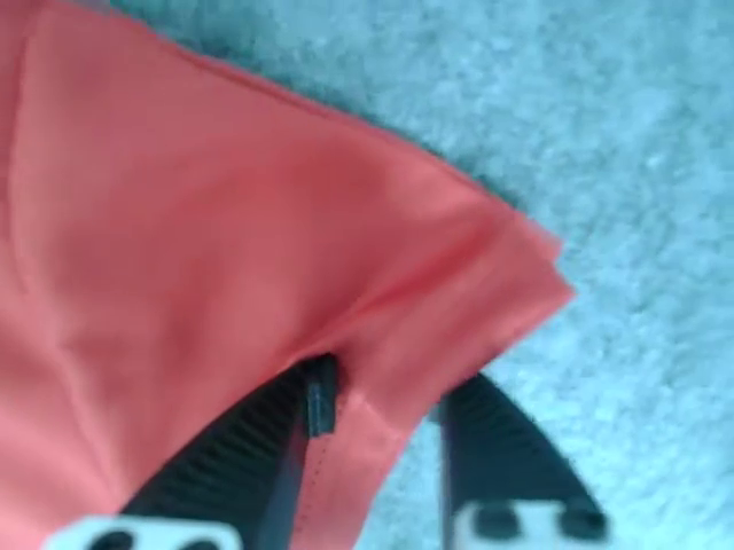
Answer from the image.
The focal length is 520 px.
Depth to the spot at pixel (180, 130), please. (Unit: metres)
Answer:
About 0.091m.
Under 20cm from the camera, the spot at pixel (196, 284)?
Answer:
Yep.
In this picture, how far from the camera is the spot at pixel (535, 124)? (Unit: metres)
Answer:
About 0.097m.
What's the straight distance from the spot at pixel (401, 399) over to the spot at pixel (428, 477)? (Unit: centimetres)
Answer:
About 3.8cm.
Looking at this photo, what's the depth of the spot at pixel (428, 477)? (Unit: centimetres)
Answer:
About 14.2cm.
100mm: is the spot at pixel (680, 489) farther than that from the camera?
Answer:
Yep.
